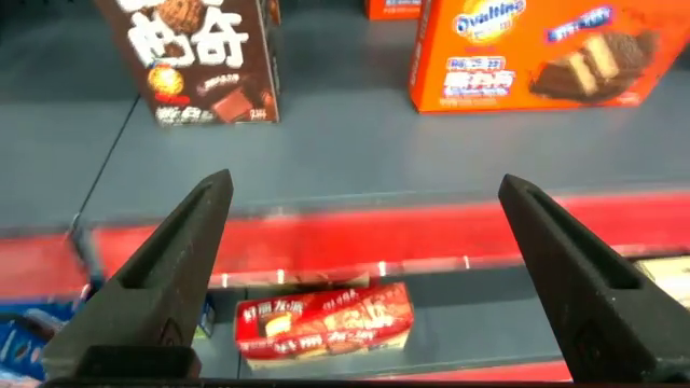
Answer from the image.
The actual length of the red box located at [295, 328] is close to 23.5 cm.
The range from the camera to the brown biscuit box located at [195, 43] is 22.9 cm.
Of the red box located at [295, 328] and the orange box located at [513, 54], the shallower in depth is the orange box.
